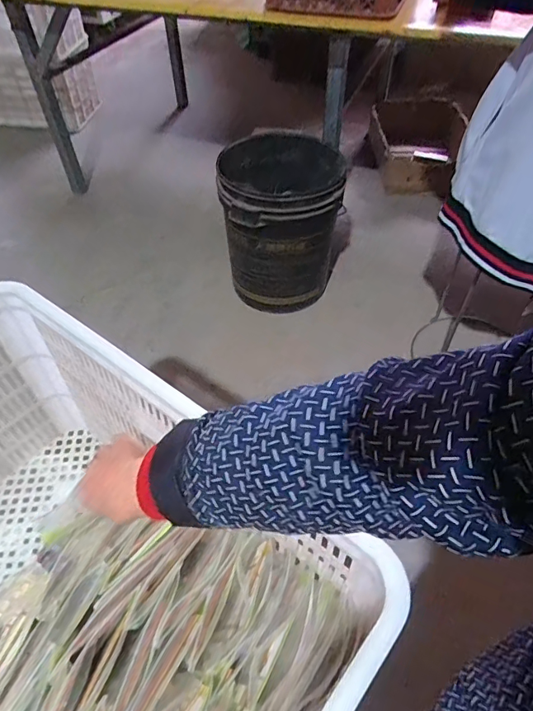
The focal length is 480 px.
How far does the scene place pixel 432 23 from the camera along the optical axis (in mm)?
1162

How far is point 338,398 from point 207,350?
1.449 meters

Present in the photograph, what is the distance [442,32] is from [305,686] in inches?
51.39

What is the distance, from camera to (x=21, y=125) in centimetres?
222.1

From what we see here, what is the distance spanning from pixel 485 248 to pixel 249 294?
0.729m

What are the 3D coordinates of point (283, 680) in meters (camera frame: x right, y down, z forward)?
(0.015, 0.292, 0.427)

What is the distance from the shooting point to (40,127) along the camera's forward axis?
7.294ft

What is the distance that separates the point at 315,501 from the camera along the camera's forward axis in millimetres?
347

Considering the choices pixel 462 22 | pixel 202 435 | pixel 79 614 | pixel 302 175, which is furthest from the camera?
pixel 302 175

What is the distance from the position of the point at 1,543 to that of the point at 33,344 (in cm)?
29.9

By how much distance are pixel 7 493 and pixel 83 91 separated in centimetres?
209.9

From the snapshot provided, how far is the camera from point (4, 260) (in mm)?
1641

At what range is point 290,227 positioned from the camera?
123.4cm

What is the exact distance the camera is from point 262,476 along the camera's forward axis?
349mm

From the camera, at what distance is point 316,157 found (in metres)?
1.314

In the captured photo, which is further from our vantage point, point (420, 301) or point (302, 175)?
point (420, 301)

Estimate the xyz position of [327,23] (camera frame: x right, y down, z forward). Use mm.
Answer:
(148, -802, 1148)

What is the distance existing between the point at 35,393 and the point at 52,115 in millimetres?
1328

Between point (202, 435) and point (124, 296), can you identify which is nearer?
point (202, 435)

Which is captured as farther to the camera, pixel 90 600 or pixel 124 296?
pixel 124 296

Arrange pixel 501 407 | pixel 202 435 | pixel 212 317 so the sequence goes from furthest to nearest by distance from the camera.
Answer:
pixel 212 317 → pixel 202 435 → pixel 501 407

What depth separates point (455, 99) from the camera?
209.0 cm

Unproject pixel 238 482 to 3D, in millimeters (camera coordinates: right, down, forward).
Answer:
(-22, 98, 367)
